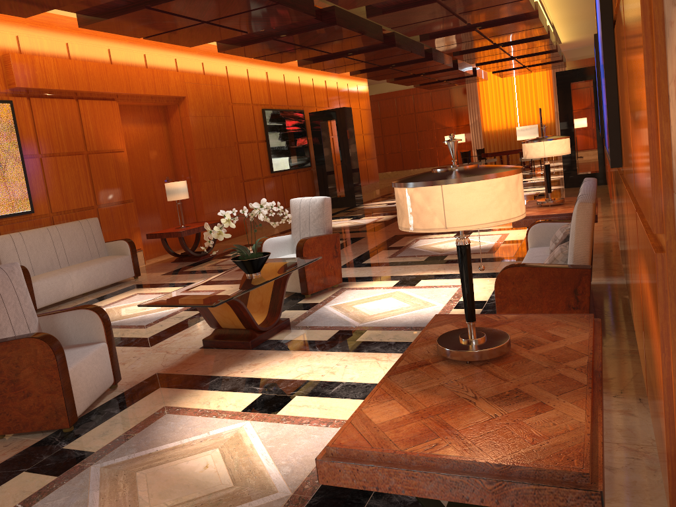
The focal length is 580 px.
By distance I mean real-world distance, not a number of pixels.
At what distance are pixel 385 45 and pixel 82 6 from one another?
248 inches

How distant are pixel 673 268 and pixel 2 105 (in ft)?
25.9

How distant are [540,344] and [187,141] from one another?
9.39m

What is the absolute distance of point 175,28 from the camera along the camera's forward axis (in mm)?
7677

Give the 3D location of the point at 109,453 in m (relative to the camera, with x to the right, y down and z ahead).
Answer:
(-1.20, 1.17, 3.07)

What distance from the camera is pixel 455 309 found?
4825 millimetres

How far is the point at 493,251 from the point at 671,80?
579 centimetres

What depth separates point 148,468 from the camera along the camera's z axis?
2.86 meters

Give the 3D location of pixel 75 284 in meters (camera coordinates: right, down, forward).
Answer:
(-3.26, 0.68, 7.26)

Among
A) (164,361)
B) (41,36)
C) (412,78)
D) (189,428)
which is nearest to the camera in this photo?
(189,428)

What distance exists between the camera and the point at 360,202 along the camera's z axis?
15042 millimetres

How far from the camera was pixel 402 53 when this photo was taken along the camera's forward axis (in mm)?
12349

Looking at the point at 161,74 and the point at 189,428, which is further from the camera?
the point at 161,74

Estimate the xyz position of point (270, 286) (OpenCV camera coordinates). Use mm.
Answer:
(-581, 487, 5021)

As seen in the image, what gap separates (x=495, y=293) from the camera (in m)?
3.60

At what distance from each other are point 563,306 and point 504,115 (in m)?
21.9

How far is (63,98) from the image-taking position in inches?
325

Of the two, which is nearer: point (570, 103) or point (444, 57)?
point (570, 103)

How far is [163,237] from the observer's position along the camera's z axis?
29.4 ft

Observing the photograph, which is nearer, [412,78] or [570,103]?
[570,103]

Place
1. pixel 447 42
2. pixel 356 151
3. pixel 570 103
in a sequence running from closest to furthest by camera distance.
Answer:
pixel 447 42, pixel 570 103, pixel 356 151

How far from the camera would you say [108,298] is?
7.16 m

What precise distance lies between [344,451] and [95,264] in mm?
6820
